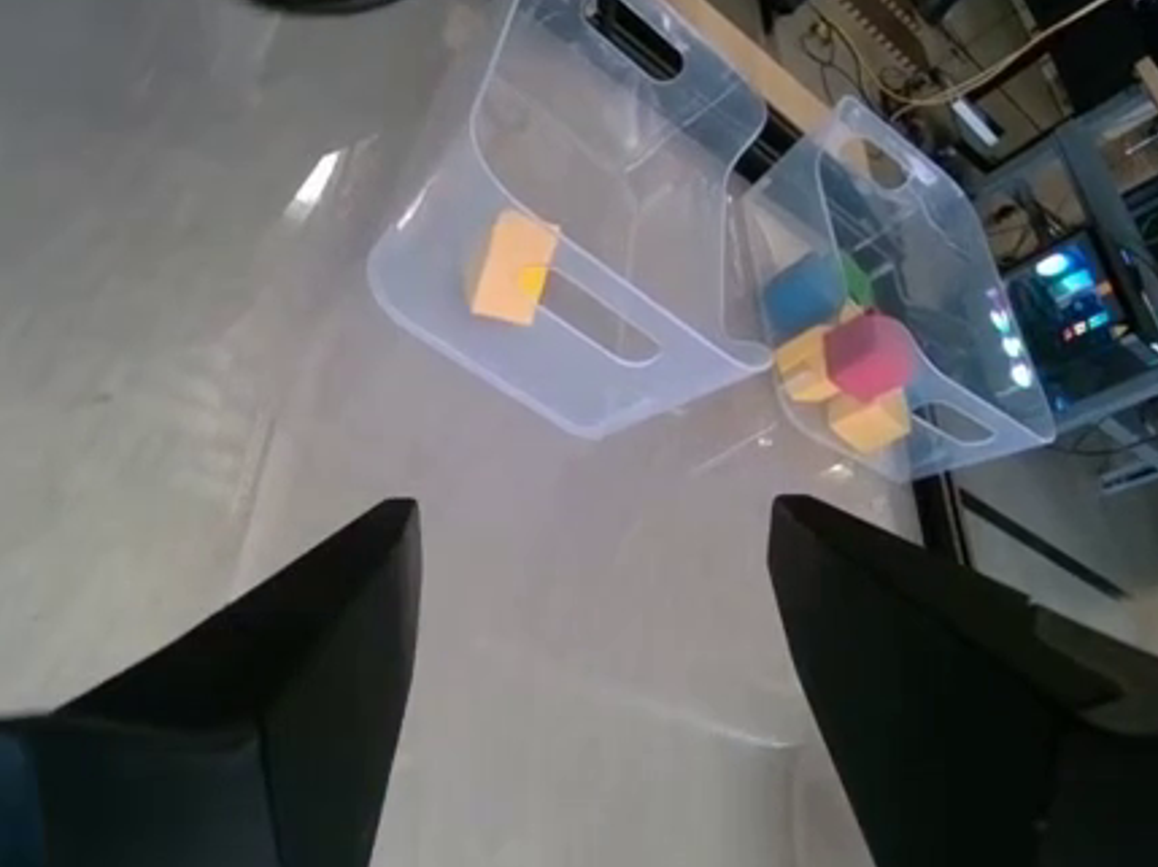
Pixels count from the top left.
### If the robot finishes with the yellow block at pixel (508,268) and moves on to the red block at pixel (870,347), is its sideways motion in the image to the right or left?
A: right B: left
A: right

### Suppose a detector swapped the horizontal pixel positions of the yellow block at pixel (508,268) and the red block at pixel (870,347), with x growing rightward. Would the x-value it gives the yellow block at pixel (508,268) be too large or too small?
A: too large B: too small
A: too large

